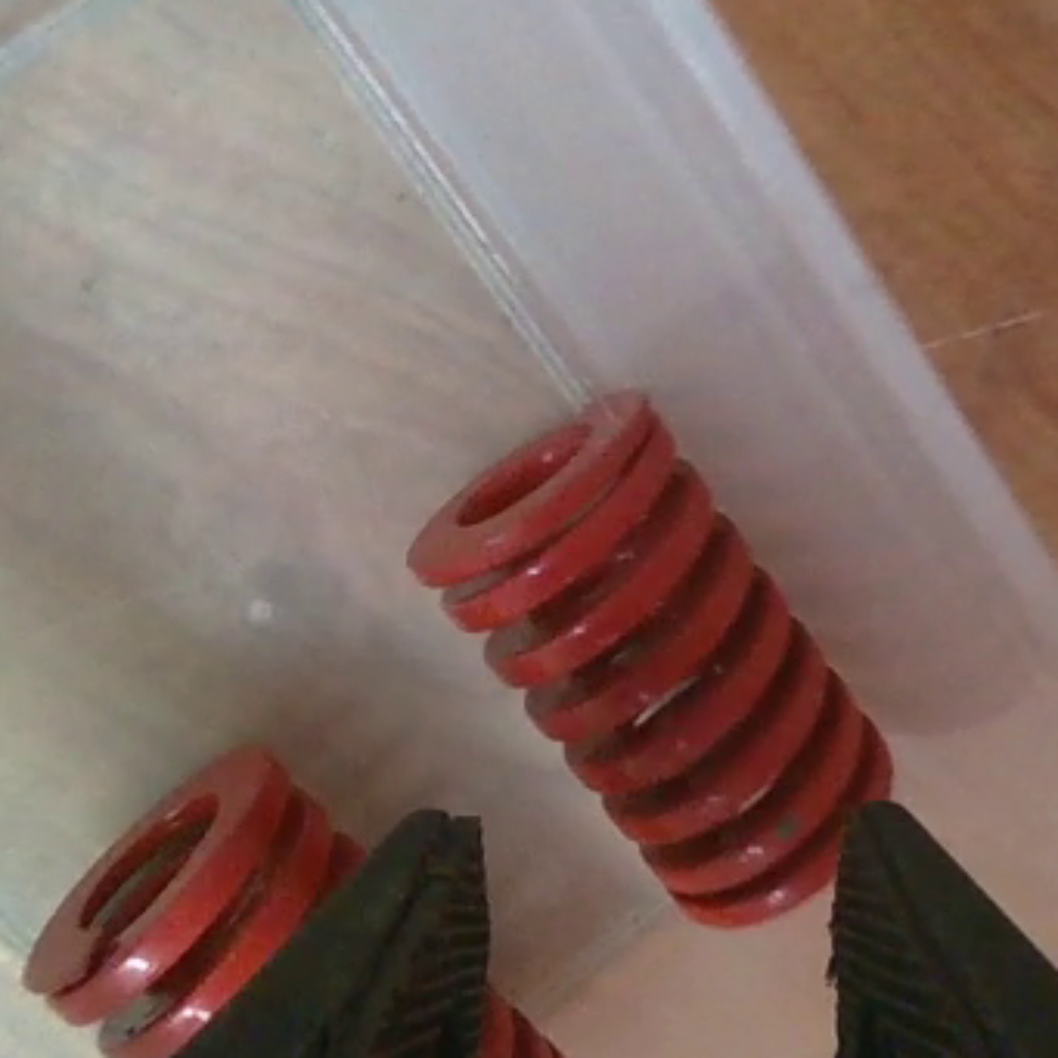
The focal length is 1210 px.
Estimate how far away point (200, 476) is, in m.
0.13
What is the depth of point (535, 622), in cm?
11.5
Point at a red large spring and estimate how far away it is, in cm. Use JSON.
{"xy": [659, 656], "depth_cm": 11.5}
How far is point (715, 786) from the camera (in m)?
0.12
